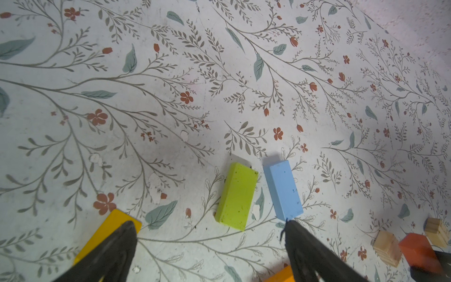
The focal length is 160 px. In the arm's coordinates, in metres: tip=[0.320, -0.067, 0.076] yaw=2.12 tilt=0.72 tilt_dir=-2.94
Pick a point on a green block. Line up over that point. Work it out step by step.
Green block: at (232, 213)
Going straight down, the gripper lands at: (190, 207)
Error right in the image ≈ 0.041 m
Error up in the image ≈ -0.006 m
Image right, in the arm's axes = (cos(yaw), sin(yaw)) = (cos(2.12), sin(2.12)) = (-0.522, 0.853)
Image up, in the arm's axes = (-sin(yaw), cos(yaw)) = (-0.853, -0.522)
Move = error right × image right + error up × image up = 0.041 × (-0.522, 0.853) + (-0.006) × (-0.853, -0.522) = (-0.016, 0.038) m
Goal = tip + move = (0.320, -0.067) + (-0.016, 0.038) = (0.304, -0.029) m
Length of the move = √((-0.016)² + 0.038²) = 0.041 m
Lined up before moving (within 0.02 m)? 0.041 ≥ 0.02, so no
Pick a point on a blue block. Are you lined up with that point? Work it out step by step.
Blue block: at (287, 204)
Going straight down, the gripper lands at: (190, 207)
Error right in the image ≈ 0.110 m
Error up in the image ≈ -0.002 m
Image right, in the arm's axes = (cos(yaw), sin(yaw)) = (cos(2.12), sin(2.12)) = (-0.522, 0.853)
Image up, in the arm's axes = (-sin(yaw), cos(yaw)) = (-0.853, -0.522)
Move = error right × image right + error up × image up = 0.110 × (-0.522, 0.853) + (-0.002) × (-0.853, -0.522) = (-0.056, 0.095) m
Goal = tip + move = (0.320, -0.067) + (-0.056, 0.095) = (0.264, 0.028) m
Length of the move = √((-0.056)² + 0.095²) = 0.110 m
Lined up (within 0.02 m)? 0.110 ≥ 0.02, so no
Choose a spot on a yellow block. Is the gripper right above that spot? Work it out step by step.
Yellow block: at (118, 217)
Going straight down, the gripper lands at: (190, 207)
Error right in the image ≈ -0.065 m
Error up in the image ≈ -0.003 m
Image right, in the arm's axes = (cos(yaw), sin(yaw)) = (cos(2.12), sin(2.12)) = (-0.522, 0.853)
Image up, in the arm's axes = (-sin(yaw), cos(yaw)) = (-0.853, -0.522)
Move = error right × image right + error up × image up = -0.065 × (-0.522, 0.853) + (-0.003) × (-0.853, -0.522) = (0.036, -0.054) m
Goal = tip + move = (0.320, -0.067) + (0.036, -0.054) = (0.356, -0.121) m
Length of the move = √(0.036² + (-0.054)²) = 0.065 m
Lined up (within 0.02 m)? 0.065 ≥ 0.02, so no
